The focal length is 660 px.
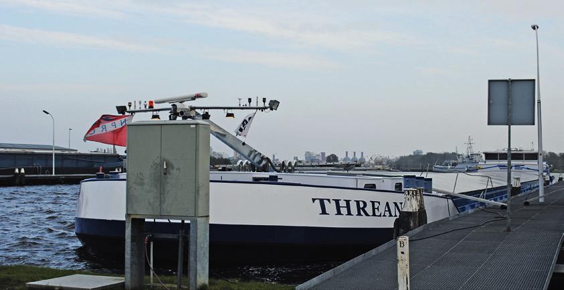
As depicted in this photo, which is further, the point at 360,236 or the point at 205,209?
the point at 360,236

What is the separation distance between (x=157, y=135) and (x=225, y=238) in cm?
650

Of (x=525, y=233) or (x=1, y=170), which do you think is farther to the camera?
(x=1, y=170)

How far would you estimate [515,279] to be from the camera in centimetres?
921

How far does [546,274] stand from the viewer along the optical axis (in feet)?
31.1

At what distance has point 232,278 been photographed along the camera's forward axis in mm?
14250

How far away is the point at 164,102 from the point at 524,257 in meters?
7.47

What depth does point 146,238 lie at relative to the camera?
9.83 m

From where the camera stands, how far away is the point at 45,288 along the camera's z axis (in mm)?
9141

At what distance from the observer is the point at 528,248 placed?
470 inches

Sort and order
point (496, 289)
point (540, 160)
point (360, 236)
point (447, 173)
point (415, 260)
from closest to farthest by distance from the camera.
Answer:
1. point (496, 289)
2. point (415, 260)
3. point (360, 236)
4. point (540, 160)
5. point (447, 173)

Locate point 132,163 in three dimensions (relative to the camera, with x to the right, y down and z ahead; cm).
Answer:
(-216, 27, 956)

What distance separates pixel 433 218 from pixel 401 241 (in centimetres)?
1274

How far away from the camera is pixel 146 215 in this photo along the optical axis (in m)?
9.38

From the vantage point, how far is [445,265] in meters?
10.5

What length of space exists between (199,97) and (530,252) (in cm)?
687

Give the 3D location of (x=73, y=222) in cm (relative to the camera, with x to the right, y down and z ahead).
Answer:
(-926, 344, 2934)

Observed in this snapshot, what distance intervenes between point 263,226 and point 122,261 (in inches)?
160

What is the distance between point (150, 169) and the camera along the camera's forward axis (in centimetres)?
947

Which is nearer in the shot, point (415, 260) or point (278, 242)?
point (415, 260)

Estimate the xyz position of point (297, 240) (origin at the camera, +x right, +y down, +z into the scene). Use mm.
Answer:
(373, 2316, 16016)

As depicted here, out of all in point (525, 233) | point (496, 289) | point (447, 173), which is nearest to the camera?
point (496, 289)

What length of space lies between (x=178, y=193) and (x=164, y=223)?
21.2 ft
